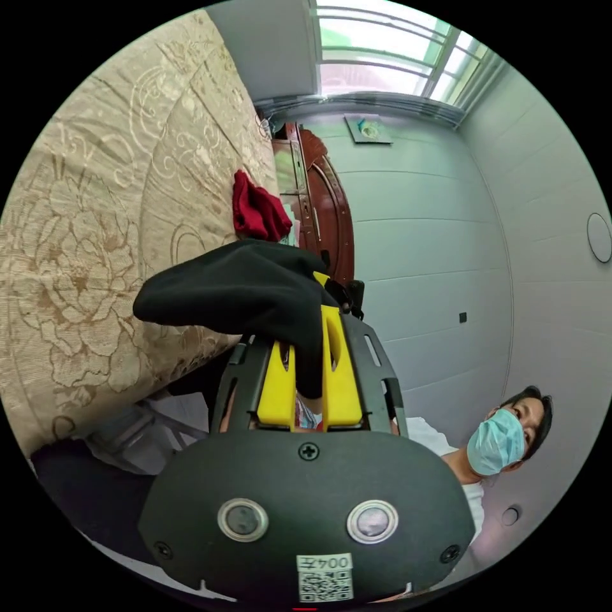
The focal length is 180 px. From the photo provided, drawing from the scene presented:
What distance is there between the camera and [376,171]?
58.24 inches

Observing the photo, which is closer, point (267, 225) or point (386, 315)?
point (267, 225)

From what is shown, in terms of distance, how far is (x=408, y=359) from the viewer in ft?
5.370

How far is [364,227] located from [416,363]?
147.3 cm

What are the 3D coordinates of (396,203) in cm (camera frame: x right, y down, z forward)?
(89.5, -110.2, 149.8)

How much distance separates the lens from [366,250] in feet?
5.203

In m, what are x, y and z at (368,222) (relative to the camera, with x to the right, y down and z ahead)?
(0.581, -0.859, 1.556)

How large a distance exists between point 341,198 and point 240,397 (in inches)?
72.87

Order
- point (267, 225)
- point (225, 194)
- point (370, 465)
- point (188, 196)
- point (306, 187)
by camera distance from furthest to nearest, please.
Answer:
point (306, 187), point (267, 225), point (225, 194), point (188, 196), point (370, 465)

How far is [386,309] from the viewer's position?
5.308 ft

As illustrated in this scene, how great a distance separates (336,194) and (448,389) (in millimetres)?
2455

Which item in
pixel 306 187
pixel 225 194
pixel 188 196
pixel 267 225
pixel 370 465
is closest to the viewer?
pixel 370 465

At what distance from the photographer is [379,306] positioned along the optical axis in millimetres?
1623

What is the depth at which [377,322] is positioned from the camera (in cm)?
163.9

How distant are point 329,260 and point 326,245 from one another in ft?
0.466

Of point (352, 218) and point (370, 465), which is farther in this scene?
point (352, 218)

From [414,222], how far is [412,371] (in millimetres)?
1533

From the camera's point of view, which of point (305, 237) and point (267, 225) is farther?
point (305, 237)

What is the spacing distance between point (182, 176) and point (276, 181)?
1.179 meters

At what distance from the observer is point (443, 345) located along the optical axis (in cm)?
157.6

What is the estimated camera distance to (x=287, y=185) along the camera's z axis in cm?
136.5

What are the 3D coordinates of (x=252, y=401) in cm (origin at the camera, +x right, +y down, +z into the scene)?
(-2.2, 3.6, 6.6)

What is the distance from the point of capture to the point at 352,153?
1479 mm
